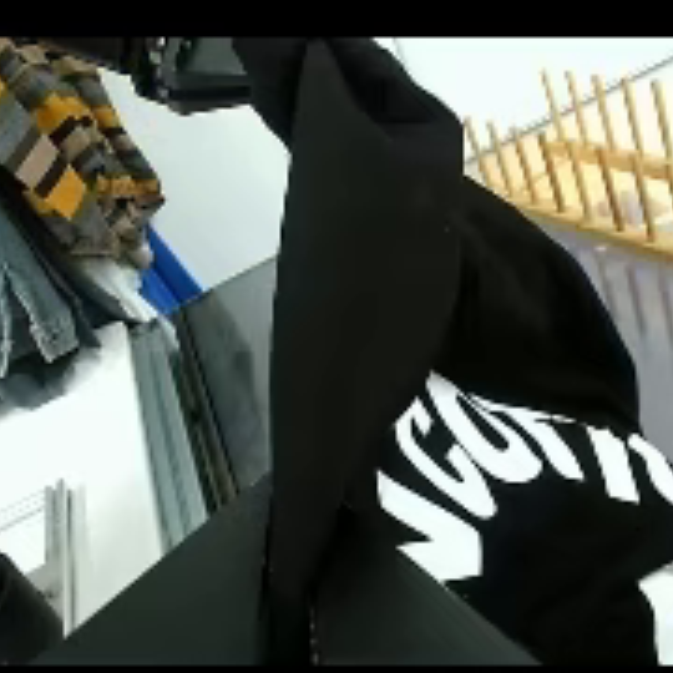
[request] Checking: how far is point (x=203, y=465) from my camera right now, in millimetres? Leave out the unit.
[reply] 785
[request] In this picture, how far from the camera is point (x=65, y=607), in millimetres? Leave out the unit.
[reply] 656
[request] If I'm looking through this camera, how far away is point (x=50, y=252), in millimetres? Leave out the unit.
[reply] 971
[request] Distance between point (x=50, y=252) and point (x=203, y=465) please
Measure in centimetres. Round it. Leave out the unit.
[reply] 35
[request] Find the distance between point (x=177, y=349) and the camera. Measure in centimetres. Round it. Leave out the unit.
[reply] 101
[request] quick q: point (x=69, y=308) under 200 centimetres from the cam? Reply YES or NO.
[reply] YES
